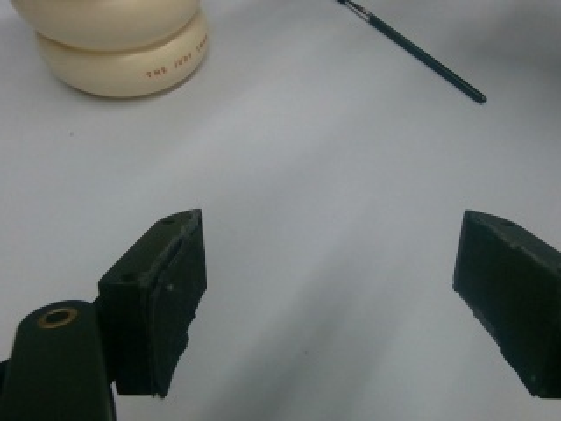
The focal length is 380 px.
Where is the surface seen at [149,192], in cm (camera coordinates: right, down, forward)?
(-6.9, -1.0, 20.3)

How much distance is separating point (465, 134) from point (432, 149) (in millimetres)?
30

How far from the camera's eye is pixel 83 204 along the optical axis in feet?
0.65

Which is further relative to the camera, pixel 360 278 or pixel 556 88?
pixel 556 88

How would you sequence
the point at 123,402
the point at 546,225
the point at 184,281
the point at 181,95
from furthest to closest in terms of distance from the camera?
the point at 181,95
the point at 546,225
the point at 123,402
the point at 184,281

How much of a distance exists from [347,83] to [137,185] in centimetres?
15.4

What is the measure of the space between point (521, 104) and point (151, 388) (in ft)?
0.96

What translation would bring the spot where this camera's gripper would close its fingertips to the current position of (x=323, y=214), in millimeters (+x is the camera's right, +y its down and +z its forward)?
(8, -4, 90)

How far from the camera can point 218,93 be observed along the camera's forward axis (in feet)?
0.81

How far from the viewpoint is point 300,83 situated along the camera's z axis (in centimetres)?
25.8

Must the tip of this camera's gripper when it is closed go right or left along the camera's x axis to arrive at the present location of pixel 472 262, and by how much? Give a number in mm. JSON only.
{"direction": "right", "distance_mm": 31}

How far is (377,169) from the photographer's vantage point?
221 mm

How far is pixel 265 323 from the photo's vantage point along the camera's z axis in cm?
16.9

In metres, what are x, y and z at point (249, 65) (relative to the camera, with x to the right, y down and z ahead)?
(-0.021, -0.101, 0.264)

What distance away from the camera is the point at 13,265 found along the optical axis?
0.18m

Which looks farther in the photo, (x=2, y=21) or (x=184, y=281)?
(x=2, y=21)

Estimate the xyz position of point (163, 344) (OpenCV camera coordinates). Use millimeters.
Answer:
(-22, 25, 73)

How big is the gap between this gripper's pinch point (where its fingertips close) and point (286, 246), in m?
0.08

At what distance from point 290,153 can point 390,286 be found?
0.09 metres

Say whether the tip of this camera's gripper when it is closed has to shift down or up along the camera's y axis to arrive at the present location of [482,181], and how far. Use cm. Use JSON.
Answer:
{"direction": "up", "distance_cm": 2.4}

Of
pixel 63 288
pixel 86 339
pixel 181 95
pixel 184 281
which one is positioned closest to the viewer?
pixel 86 339

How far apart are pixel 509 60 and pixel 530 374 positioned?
0.29m

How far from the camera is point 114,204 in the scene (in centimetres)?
19.8

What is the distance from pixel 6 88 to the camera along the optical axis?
0.784 ft

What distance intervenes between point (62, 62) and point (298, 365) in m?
0.21

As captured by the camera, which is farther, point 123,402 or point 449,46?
point 449,46

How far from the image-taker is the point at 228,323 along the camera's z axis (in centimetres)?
16.8
